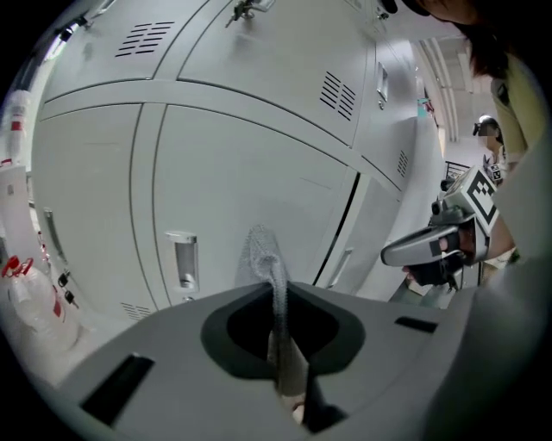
Camera distance of the spot at pixel (x=304, y=107)? Answer in inches. ~5.3 in
Determine whether the locker doors at (x=241, y=164) is located at a distance greater than 13 in from the camera. nope
How far away from the viewer does the spot at pixel (x=239, y=129) sit? Answer in inches. ~4.8 in
Range to the spot at pixel (x=348, y=211)? Answer in inches. ~9.2 in
The spot at pixel (x=298, y=124) — depth? Answer in inches. ~5.6 in
ok so the spot at pixel (x=362, y=170) and the spot at pixel (x=177, y=274), which one is further away from the camera in this shot the spot at pixel (x=362, y=170)
What's the spatial distance between the locker doors at (x=241, y=164) and the spot at pixel (x=177, y=274)? Answer in inches. ~7.0 in
